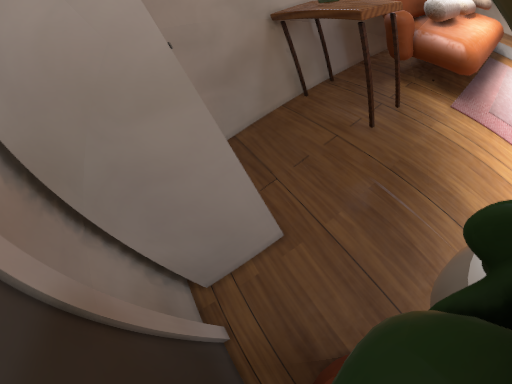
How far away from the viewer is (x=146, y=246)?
723mm

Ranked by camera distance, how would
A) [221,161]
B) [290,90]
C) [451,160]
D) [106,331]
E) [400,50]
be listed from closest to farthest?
[106,331] → [221,161] → [451,160] → [400,50] → [290,90]

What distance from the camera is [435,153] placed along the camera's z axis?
1.005 meters

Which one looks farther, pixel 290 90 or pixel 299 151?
pixel 290 90

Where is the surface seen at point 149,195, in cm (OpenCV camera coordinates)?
(-32.4, 1.1, 61.7)

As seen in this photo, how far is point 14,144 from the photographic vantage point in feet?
1.008

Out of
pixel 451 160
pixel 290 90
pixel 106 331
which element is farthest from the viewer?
pixel 290 90

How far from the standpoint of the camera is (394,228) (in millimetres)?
891

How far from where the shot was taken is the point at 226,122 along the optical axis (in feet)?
5.666

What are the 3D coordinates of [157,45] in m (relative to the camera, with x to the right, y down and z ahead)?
(-0.226, -0.337, 0.392)

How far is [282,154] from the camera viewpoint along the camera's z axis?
57.83 inches

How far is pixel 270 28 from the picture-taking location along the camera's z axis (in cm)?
137.8

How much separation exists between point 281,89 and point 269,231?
4.328ft

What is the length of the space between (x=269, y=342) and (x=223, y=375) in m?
0.250

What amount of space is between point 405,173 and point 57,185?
1509mm

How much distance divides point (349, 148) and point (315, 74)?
3.237 ft

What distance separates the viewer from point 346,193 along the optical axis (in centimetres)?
110.9

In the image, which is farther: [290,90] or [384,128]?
[290,90]

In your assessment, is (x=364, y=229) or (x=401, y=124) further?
(x=401, y=124)

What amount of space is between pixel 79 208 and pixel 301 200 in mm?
1037

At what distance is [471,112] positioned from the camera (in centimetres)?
100.7

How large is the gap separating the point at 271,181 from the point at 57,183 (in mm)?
1129

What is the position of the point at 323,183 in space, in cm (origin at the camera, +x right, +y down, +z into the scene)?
(38.2, -4.8, 120.4)
